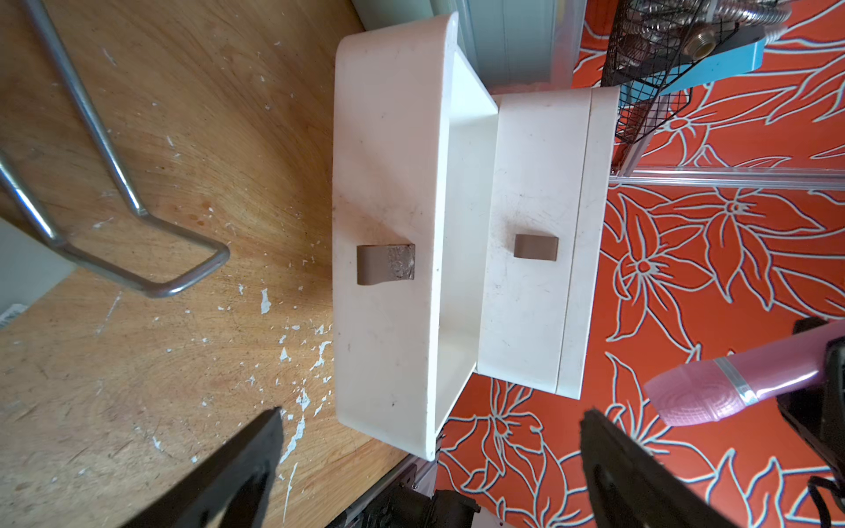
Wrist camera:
end effector approach offset of the pulled-out white drawer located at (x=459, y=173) ... 0.234 m
jaw alignment to the pulled-out white drawer ... 0.033 m right and 0.024 m up
